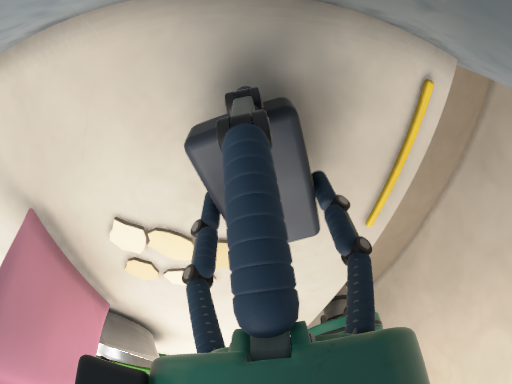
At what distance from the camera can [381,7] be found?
98 mm

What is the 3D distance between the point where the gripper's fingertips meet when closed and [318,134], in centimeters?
8.1

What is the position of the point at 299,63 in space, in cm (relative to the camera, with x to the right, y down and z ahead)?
(3.8, -11.1, 16.9)

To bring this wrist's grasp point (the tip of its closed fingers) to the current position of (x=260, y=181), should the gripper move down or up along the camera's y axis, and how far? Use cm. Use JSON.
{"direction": "down", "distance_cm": 1.7}

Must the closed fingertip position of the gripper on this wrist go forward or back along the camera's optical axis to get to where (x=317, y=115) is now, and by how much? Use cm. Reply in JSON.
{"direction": "forward", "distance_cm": 2.7}

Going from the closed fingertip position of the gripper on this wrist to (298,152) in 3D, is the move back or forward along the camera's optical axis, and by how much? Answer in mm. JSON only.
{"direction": "back", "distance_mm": 30}

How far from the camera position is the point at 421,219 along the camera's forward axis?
1566 millimetres

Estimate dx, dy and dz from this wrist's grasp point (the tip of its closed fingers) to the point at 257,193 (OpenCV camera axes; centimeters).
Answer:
(-0.3, 2.0, -11.9)

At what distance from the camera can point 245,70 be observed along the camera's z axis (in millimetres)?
172

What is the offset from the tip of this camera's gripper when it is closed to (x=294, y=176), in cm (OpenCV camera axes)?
(2.4, 0.9, -1.7)

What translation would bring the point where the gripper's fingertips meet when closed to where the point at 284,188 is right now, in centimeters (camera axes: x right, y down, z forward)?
(1.8, 1.7, -1.1)

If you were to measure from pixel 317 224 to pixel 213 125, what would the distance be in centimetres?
12.4

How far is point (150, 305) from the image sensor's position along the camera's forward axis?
18.92 inches

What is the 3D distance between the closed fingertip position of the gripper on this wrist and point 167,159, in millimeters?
110

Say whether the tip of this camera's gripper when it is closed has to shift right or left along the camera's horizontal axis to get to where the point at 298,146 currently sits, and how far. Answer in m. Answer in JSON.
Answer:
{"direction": "right", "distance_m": 0.024}

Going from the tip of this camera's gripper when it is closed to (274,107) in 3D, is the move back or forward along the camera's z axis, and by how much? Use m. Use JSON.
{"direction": "back", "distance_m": 0.042}

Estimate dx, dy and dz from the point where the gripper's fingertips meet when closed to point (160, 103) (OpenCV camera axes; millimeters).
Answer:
(-92, -62, 9)

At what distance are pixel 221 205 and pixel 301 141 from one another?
7.8cm

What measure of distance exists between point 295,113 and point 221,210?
0.094 meters

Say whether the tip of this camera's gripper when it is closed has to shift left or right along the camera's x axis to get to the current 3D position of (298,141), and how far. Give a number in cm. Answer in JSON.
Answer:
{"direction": "right", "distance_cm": 2.4}
